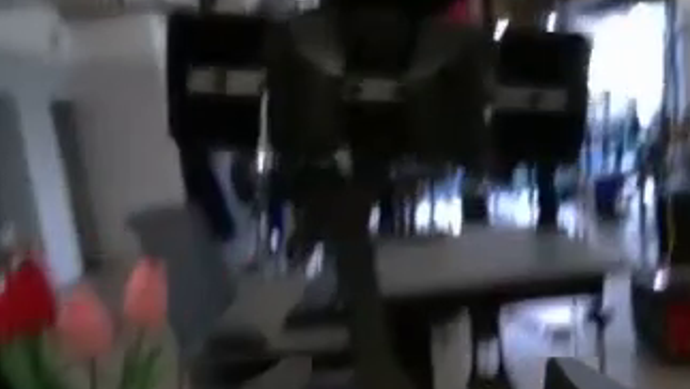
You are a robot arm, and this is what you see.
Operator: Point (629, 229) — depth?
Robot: 480 centimeters
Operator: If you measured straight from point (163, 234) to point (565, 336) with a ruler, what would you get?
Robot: 254 centimeters
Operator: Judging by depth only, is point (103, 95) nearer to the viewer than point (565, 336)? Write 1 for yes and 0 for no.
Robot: 0
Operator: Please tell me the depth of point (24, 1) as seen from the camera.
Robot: 488 centimeters
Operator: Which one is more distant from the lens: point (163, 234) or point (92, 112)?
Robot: point (92, 112)
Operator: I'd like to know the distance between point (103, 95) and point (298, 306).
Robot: 402 centimeters
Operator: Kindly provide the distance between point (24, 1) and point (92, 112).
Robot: 83 centimeters
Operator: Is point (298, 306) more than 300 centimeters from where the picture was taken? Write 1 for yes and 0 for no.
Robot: 0
